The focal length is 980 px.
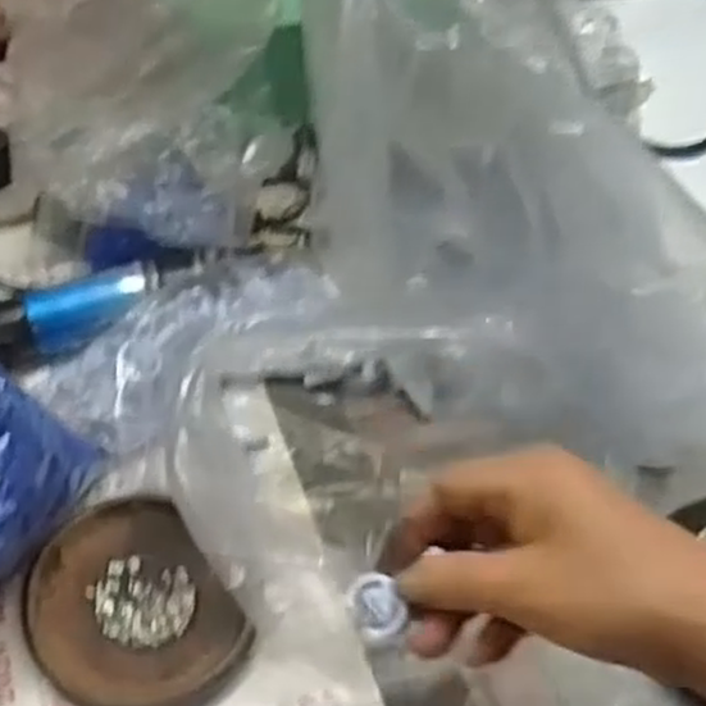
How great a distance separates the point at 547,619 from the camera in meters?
0.337

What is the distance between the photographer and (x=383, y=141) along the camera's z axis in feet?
1.388

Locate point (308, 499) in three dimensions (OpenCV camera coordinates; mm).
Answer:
(-25, 78, 523)

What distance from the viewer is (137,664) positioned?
45.4 cm

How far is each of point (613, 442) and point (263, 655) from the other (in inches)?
7.72

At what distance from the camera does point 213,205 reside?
0.535m

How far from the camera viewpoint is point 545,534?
341mm

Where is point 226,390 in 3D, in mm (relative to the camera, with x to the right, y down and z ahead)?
(-74, 22, 564)

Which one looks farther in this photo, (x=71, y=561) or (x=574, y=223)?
(x=71, y=561)

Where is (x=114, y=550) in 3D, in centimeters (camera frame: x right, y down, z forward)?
(-12.3, 10.2, 49.2)

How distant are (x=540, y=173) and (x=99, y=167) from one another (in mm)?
242

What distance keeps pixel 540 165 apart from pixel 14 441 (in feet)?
0.858

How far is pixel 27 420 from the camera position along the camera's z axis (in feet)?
1.486

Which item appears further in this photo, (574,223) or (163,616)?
(163,616)

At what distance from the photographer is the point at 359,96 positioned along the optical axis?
1.360 ft

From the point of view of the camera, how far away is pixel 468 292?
0.540 meters

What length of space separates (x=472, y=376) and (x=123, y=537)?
0.678 feet

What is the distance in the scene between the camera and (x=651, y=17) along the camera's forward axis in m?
0.813

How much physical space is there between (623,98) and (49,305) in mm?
341

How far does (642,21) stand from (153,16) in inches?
18.63
